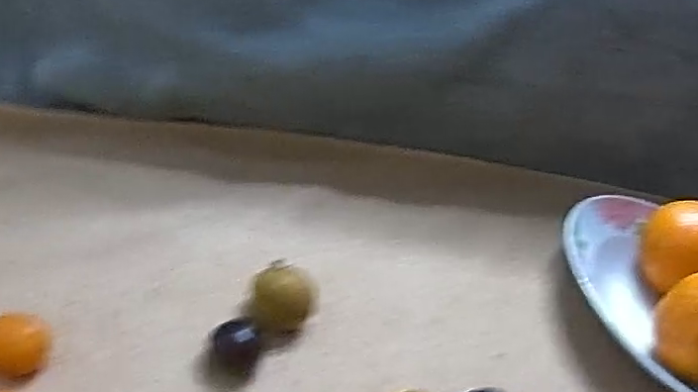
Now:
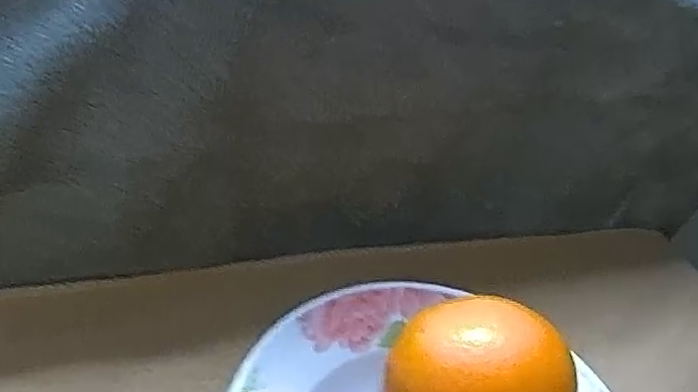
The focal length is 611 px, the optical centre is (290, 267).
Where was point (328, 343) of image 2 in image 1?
[607, 221]
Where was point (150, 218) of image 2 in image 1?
[521, 125]
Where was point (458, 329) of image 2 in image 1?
[686, 212]
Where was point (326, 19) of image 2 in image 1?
[626, 31]
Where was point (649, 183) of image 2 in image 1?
out of view
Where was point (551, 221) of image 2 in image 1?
out of view
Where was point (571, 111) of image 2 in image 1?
out of view
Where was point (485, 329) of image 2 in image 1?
out of view
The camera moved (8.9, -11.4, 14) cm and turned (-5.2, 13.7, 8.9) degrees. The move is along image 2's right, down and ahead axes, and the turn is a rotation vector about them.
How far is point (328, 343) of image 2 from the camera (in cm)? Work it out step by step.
In image 1: (607, 221)
Lens distortion: too large to triangulate
Estimated depth: about 23.8 cm
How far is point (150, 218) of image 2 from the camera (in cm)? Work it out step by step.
In image 1: (521, 125)
Lens distortion: too large to triangulate
Estimated depth: about 21.6 cm
